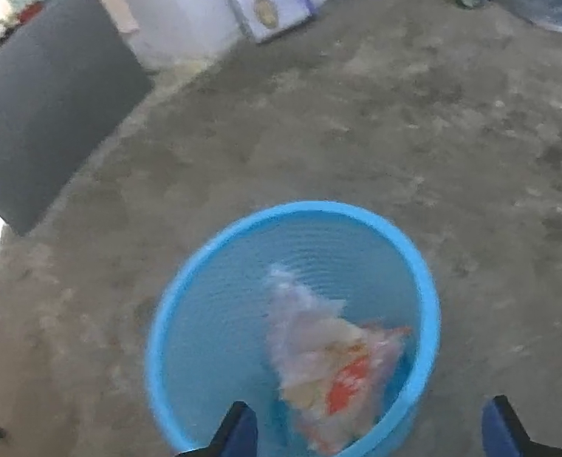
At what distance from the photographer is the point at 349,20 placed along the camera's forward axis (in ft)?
3.397

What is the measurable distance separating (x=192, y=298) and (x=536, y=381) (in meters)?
0.366

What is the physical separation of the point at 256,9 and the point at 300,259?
816mm

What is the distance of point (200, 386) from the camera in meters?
0.383

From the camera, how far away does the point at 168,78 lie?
1.194 meters

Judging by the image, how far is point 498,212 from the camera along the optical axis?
556 millimetres

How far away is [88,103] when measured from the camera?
103.9 centimetres

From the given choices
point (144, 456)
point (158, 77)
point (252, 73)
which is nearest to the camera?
point (144, 456)

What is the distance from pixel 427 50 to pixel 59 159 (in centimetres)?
87.4

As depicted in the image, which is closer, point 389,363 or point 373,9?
point 389,363

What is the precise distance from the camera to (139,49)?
3.905 feet

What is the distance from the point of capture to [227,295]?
0.441m

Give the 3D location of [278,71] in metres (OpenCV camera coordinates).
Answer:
(-0.018, -0.353, 0.984)

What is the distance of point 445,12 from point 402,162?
516 millimetres

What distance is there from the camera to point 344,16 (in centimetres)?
105.7

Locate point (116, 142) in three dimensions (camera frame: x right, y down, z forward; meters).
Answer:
(-0.421, -0.224, 1.088)

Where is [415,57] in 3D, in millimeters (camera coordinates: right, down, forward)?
(252, -351, 842)

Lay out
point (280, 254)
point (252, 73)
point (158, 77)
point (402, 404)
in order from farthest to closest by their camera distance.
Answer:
point (158, 77) → point (252, 73) → point (280, 254) → point (402, 404)

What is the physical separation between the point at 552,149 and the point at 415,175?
0.703 ft

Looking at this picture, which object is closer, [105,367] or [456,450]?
[456,450]

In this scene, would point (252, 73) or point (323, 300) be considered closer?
point (323, 300)

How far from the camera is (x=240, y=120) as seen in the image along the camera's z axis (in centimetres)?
91.1

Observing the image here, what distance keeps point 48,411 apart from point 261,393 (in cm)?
45.8
